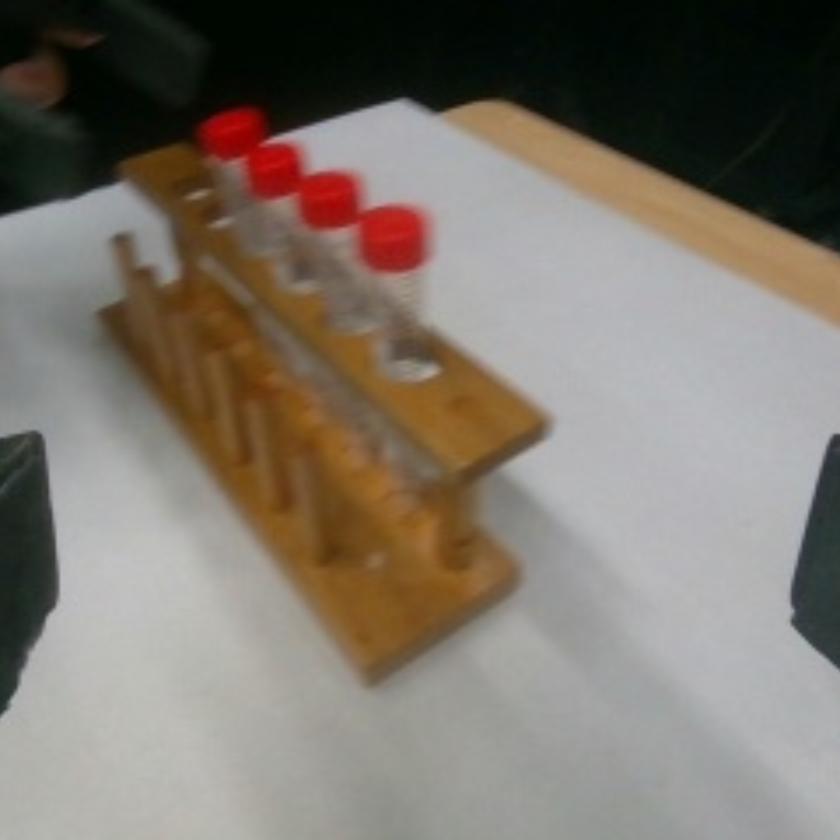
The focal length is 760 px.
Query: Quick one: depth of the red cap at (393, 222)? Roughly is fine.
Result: 21 cm
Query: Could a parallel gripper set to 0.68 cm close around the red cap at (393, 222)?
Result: no
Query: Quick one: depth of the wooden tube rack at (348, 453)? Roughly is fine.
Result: 31 cm
